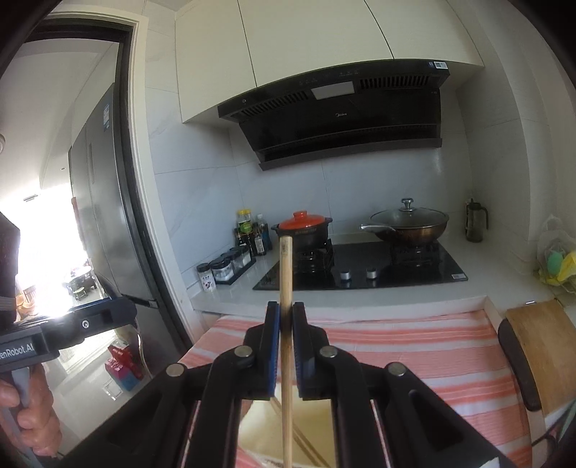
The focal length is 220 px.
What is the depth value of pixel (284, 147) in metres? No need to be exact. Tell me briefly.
Approximately 0.96 meters.
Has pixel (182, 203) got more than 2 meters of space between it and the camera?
no
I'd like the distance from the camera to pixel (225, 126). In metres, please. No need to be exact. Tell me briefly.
Somewhere near 1.05 meters.
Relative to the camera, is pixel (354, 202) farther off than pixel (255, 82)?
yes
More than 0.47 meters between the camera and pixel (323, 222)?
yes
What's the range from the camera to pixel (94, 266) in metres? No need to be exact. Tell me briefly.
Roughly 1.12 meters from the viewpoint.
